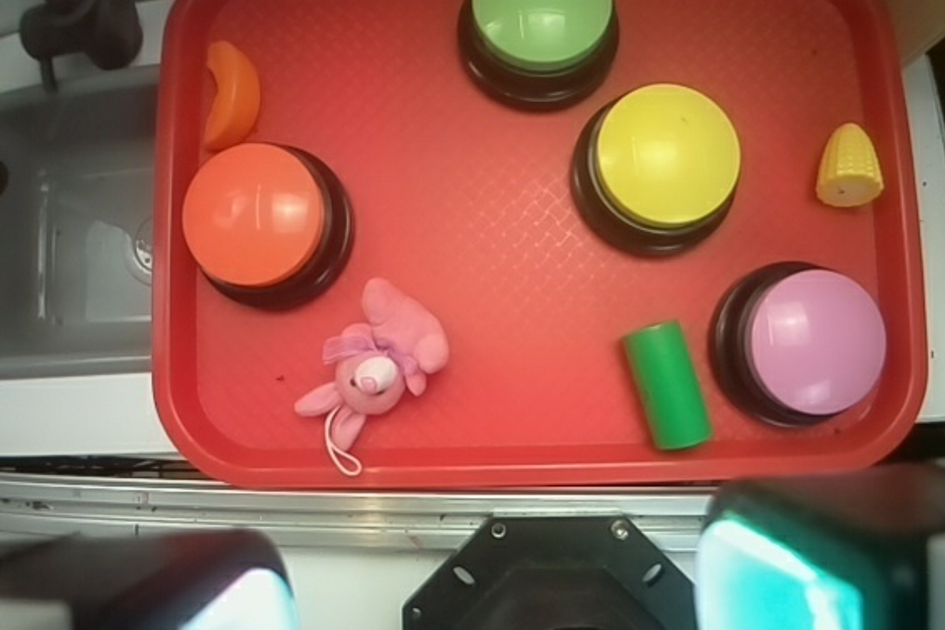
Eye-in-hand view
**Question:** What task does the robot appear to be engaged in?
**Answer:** Possibly handling objects on a tray

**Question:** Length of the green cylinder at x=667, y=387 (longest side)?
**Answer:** 6.5 cm.

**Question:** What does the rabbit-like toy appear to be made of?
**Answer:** It appears to be made of soft plush fabric.

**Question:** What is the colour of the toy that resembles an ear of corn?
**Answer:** Yellow

